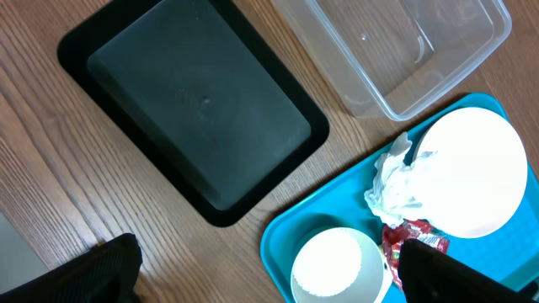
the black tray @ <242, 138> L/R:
left
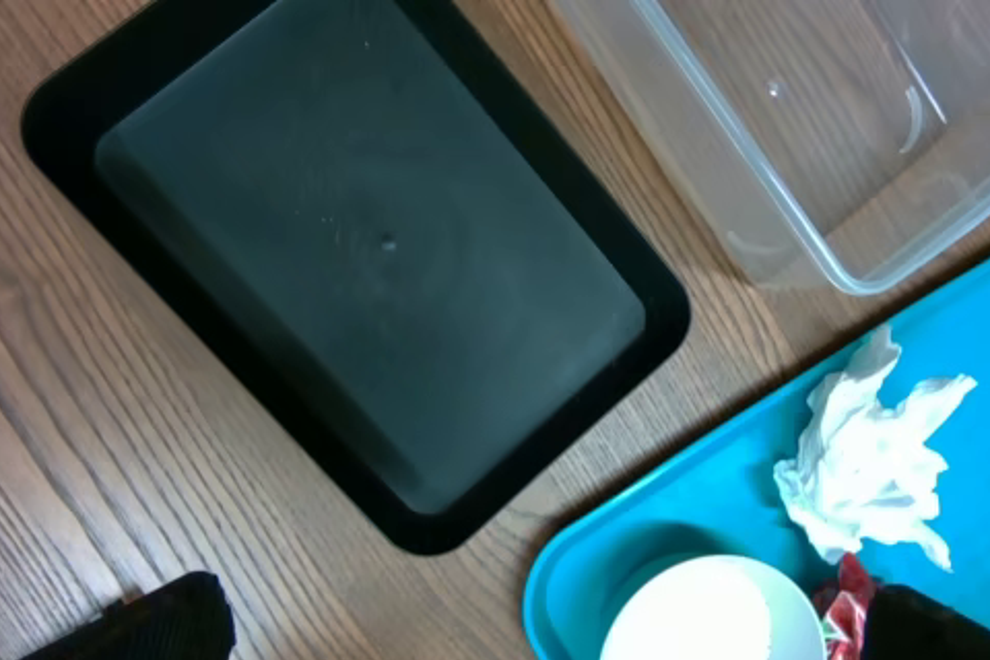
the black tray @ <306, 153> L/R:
left
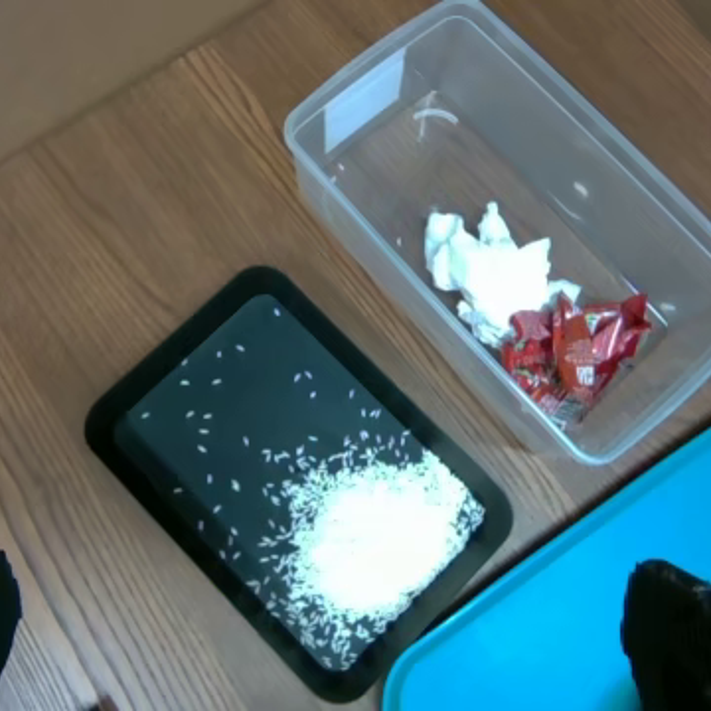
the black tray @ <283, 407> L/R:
left
